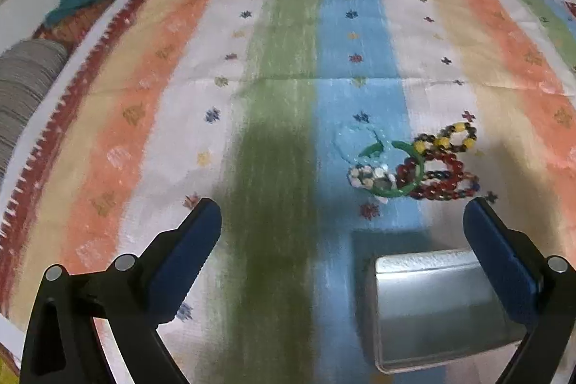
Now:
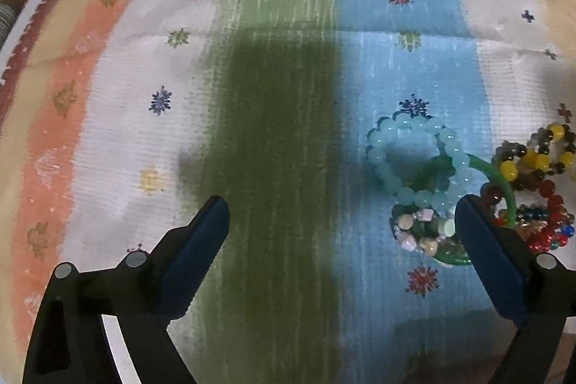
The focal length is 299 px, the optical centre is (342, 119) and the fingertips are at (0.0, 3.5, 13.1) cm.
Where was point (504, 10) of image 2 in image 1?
[427, 59]
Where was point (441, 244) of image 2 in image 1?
[375, 181]
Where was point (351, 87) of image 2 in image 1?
[323, 108]
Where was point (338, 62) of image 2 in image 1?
[316, 95]
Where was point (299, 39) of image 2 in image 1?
[295, 83]
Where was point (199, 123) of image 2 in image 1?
[237, 127]
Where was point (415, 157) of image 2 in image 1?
[361, 144]
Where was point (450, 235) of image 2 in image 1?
[380, 176]
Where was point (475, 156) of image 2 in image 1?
[400, 142]
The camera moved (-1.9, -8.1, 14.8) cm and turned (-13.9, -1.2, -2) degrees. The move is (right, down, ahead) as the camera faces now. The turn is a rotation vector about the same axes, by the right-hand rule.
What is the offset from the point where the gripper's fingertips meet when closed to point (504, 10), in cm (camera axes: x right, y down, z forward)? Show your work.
Same point in image 1: (427, 59)
Lens distortion: too large to triangulate
Depth ≈ 25.3 cm
Right of the camera ≈ 16.2 cm
Down from the camera ≈ -10.8 cm
Offset = (right, down, depth) - fingertips = (16.2, -10.8, 25.3) - (0.0, 3.5, 13.1) = (16.2, -14.3, 12.2) cm
Would closing now pinch that exact spot? no
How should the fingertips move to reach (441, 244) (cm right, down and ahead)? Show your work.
Same point in image 1: (375, 181)
Lens distortion: too large to triangulate
Depth ≈ 16.2 cm
Right of the camera ≈ 5.9 cm
Down from the camera ≈ 7.5 cm
Offset = (right, down, depth) - fingertips = (5.9, 7.5, 16.2) - (0.0, 3.5, 13.1) = (5.9, 4.0, 3.1) cm
Would closing now pinch that exact spot? no
